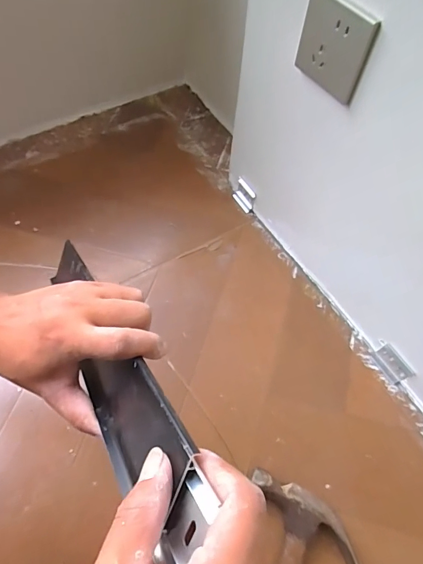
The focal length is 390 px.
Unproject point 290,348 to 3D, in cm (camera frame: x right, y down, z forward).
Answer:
(12.1, 10.1, 59.6)

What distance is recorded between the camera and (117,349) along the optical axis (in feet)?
0.848

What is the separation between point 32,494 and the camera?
495 millimetres

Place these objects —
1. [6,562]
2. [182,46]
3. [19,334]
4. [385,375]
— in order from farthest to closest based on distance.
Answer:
[182,46] > [385,375] > [6,562] > [19,334]

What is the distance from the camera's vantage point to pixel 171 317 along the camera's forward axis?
0.612 m

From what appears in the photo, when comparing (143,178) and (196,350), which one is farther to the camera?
(143,178)

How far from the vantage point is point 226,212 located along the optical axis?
2.383 ft

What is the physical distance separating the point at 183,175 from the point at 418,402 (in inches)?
22.24

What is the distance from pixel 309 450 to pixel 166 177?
0.543m

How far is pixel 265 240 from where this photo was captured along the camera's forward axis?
27.51 inches

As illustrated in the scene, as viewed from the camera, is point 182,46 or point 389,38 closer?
point 389,38

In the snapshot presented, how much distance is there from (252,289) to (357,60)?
35.9 centimetres

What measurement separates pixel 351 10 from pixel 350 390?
1.539 ft

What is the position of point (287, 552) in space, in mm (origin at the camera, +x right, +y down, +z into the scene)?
(88, 314, 455)

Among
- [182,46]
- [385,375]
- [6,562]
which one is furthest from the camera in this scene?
[182,46]

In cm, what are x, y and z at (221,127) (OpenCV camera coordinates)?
(2.1, -33.3, 83.1)

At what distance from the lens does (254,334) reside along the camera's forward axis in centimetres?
60.3

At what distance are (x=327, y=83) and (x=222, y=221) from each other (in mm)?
324

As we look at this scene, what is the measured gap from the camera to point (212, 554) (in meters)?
0.157

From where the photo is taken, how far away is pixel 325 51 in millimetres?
412

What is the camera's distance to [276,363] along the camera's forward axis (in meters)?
0.583

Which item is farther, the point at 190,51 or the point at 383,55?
the point at 190,51
